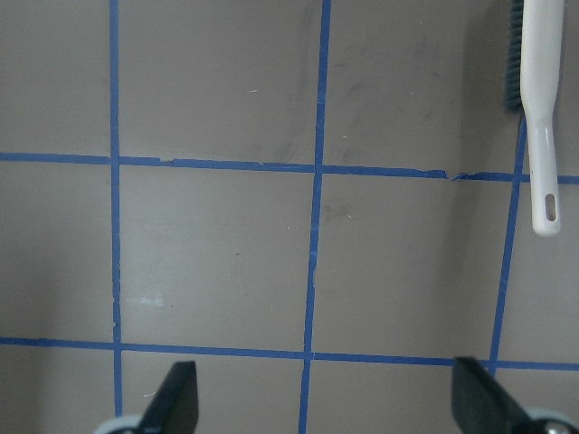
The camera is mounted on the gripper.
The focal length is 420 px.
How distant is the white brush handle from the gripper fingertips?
roughly 44.0 cm
